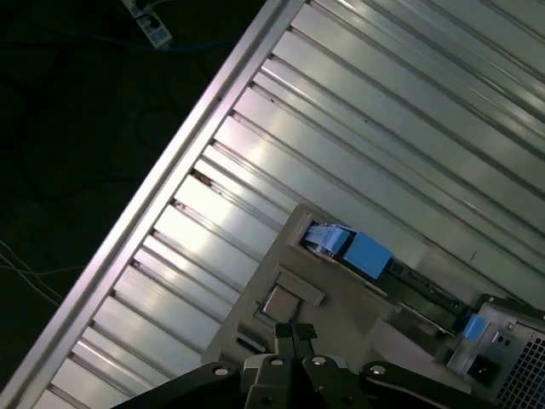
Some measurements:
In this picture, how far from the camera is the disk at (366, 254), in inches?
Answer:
9 in
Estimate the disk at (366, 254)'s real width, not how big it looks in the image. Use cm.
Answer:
3 cm
